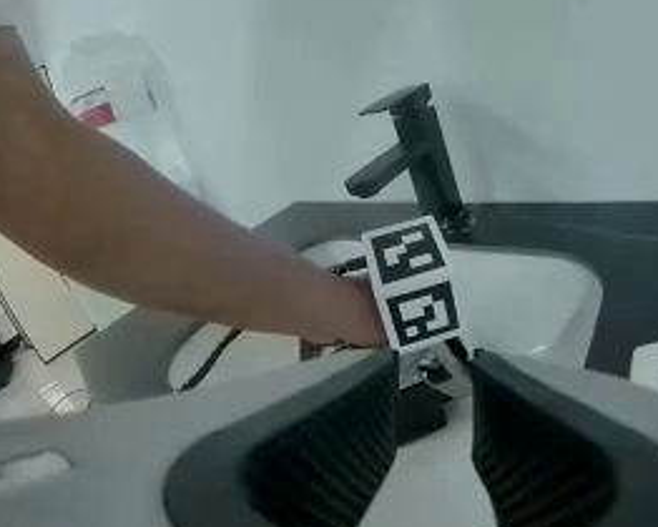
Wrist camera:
[INFO] range to the surface at (212, 151): 94.3 centimeters
[INFO] distance between the surface at (513, 267) and the surface at (350, 367): 32.9 centimeters
[INFO] the surface at (571, 8) depth value: 25.7 centimeters
[INFO] the surface at (350, 367) distance from viewpoint: 10.5 centimeters
[INFO] the surface at (440, 299) camera distance: 28.8 centimeters
[INFO] greater camera distance (the surface at (619, 194), the surface at (629, 259)): The surface at (619, 194)
[INFO] the surface at (571, 8) → the surface at (629, 259) length: 25.4 centimeters
[INFO] Euclidean distance the surface at (212, 151) to the surface at (440, 299): 81.6 centimeters
